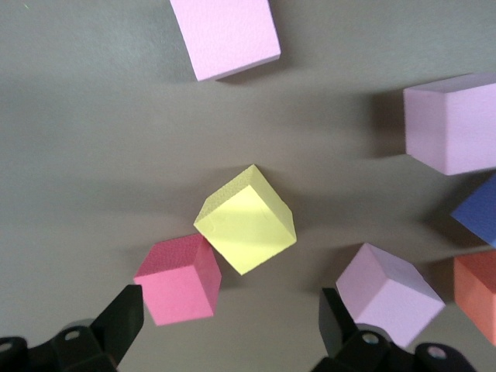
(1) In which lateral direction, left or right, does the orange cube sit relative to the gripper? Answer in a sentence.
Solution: To bring the tool in line with the orange cube, nudge it right.
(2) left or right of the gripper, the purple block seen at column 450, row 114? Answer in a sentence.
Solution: Relative to the gripper, the purple block seen at column 450, row 114 is on the right.
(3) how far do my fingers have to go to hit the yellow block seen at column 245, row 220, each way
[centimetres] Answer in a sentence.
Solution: The three-part move needed to put the fingertips on the yellow block seen at column 245, row 220 is 0.6 centimetres right, 2.9 centimetres up and 8.6 centimetres forward.
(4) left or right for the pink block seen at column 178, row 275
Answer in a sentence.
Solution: For alignment with the pink block seen at column 178, row 275, the direction of travel is left.
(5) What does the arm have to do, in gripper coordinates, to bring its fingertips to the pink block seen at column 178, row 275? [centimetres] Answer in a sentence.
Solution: Using the gripper's own axes, the move from the fingertips to the pink block seen at column 178, row 275 is 5.5 centimetres left, 2.5 centimetres down and 10.5 centimetres forward.
